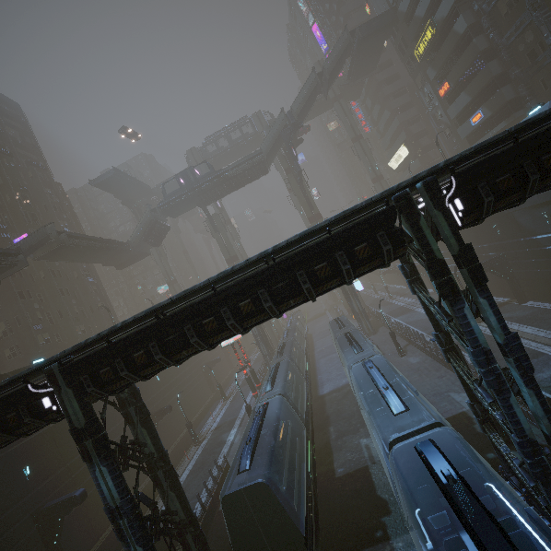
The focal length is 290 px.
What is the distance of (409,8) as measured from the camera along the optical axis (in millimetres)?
38398

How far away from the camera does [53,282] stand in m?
41.0

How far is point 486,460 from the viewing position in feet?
43.6

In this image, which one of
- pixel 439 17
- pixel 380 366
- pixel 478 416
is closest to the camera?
pixel 478 416

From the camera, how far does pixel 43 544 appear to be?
18.3 meters

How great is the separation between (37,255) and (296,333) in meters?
32.6

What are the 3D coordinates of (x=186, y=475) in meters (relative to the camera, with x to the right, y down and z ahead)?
(-7.56, 17.02, 24.92)

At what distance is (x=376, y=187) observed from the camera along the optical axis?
191 ft

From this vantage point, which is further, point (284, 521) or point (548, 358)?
point (548, 358)

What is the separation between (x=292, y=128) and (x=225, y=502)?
1724 inches

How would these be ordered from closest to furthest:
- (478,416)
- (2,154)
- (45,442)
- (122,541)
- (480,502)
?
(480,502) < (122,541) < (478,416) < (45,442) < (2,154)

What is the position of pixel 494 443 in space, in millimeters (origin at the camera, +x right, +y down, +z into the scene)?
(8463, 6505, 11468)

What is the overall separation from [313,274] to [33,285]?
4555 cm

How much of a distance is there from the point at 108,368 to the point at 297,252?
292 inches

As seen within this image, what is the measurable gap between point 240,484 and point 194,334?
7.78 metres

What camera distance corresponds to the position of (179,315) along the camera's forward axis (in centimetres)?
937

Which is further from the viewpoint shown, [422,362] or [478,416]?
[422,362]

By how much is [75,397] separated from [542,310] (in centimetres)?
3214

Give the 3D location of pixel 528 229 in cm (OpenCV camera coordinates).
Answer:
(1997, -360, 2348)

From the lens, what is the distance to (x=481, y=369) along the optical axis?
30.0ft

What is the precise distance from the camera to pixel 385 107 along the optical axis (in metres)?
61.7

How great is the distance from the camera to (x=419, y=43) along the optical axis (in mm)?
38806

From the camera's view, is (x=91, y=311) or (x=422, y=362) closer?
(x=422, y=362)
